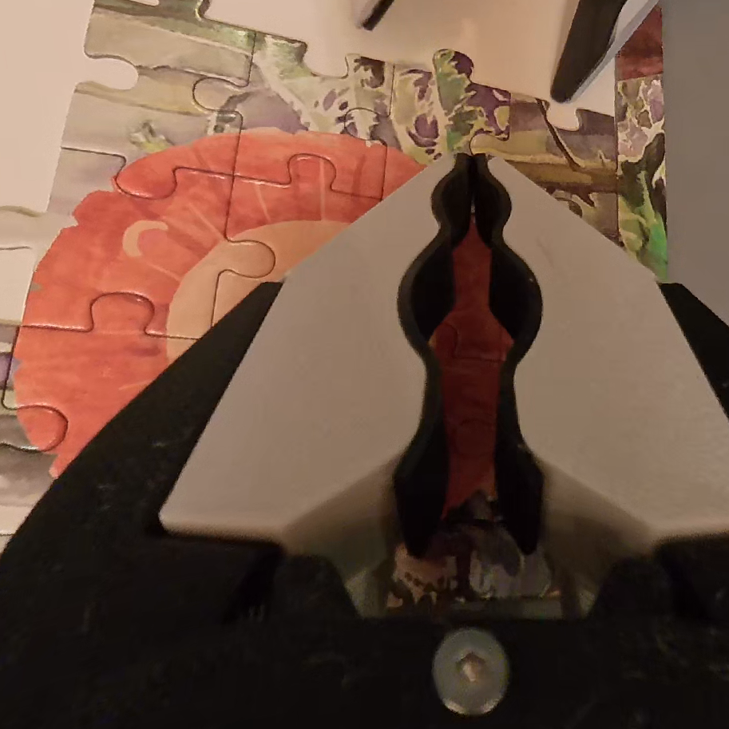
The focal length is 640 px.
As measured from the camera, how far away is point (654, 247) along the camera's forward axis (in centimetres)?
15.8

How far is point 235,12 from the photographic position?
137 mm

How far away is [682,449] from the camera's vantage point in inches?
2.77

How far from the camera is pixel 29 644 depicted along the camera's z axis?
0.068 m

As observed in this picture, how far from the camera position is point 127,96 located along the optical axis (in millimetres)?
133

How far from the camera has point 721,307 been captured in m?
0.162

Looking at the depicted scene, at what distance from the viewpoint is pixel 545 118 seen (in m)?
0.152

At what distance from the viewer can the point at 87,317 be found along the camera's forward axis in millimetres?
131

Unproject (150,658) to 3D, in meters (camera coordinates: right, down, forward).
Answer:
(-0.017, 0.023, 0.065)

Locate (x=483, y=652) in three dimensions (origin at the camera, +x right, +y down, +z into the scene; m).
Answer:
(0.010, 0.022, 0.057)

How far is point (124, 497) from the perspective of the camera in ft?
0.253

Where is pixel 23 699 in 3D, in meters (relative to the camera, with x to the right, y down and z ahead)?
(-0.026, 0.025, 0.064)
